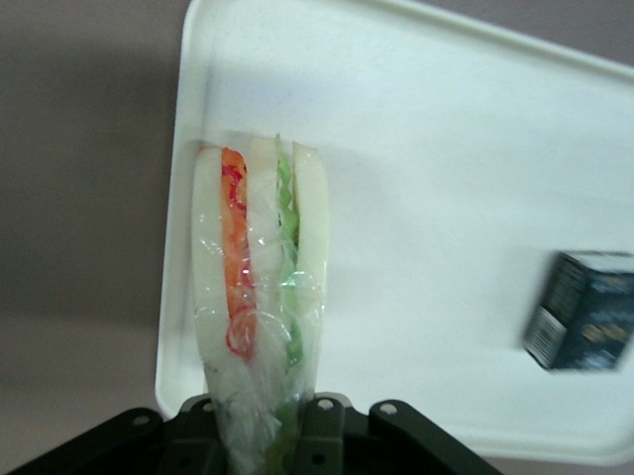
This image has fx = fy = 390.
Is the surface at <119, 42> or the sandwich at pixel <260, 286> the nearer one?
(a) the surface at <119, 42> (b) the sandwich at pixel <260, 286>

b

Of the surface at <549, 427> and the cream tray at pixel <445, 169>, which one is farther from the camera?
(a) the cream tray at pixel <445, 169> (b) the surface at <549, 427>

b

Which object lies further away from the lens, the surface at <515, 58> or the surface at <497, 408>?
(a) the surface at <497, 408> (b) the surface at <515, 58>

a

